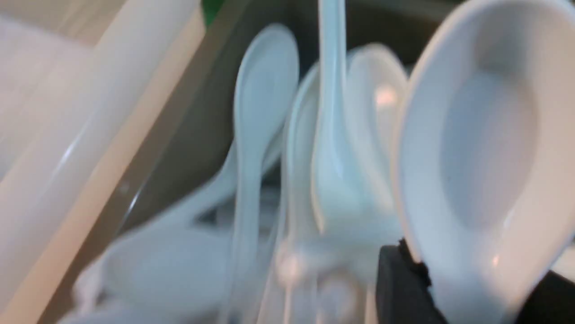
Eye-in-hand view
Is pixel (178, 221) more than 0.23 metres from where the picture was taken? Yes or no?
no
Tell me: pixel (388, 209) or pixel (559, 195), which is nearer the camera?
pixel (559, 195)
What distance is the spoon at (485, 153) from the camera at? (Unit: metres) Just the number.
0.102
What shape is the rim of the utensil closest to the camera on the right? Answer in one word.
Oval
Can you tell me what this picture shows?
A blurry close-up shows a black gripper at a white spoon on the right, above a dark container holding more white spoons.
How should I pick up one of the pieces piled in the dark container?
Grip it gently by its handle and lift it slowly so it doesn't knock against the others.
